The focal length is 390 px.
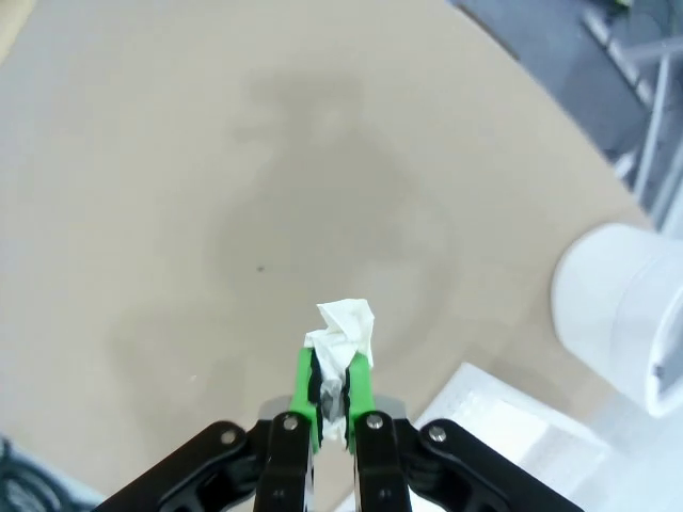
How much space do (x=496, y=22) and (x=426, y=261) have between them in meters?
1.20

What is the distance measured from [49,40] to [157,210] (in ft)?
0.59

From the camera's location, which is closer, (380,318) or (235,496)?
(235,496)

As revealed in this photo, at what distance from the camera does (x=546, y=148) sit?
0.29 m

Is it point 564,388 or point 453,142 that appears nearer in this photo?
point 453,142

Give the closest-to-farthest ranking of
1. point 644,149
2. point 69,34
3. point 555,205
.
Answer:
1. point 69,34
2. point 555,205
3. point 644,149

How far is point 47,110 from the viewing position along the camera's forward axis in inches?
8.90

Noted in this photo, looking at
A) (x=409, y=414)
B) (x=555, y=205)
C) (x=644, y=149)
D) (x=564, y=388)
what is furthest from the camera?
(x=644, y=149)

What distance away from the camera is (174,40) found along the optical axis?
230 mm

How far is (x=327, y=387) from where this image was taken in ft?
0.43

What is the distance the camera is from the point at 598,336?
0.26 m

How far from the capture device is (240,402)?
0.32m

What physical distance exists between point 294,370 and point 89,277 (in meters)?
0.19

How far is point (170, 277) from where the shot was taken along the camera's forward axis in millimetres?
279

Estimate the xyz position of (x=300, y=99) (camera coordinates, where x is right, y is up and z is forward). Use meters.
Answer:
(-0.030, 0.117, 0.257)

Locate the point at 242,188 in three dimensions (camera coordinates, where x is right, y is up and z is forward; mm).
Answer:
(-72, 55, 270)

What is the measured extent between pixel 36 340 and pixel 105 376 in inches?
3.08

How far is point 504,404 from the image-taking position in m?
0.36

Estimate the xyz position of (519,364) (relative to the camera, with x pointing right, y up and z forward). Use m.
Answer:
(0.174, -0.098, 0.349)

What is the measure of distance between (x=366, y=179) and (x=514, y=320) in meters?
0.19

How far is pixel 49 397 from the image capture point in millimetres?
292

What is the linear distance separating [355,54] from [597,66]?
1.47 metres

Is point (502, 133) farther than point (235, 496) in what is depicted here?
Yes
